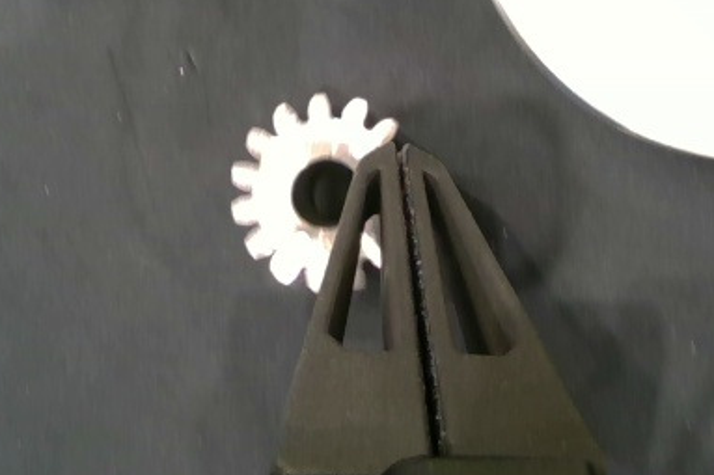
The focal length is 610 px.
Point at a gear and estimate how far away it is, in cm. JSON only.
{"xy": [293, 183], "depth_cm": 15.1}
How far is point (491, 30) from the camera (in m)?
0.151
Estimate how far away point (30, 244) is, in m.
0.162
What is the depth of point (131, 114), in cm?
15.8
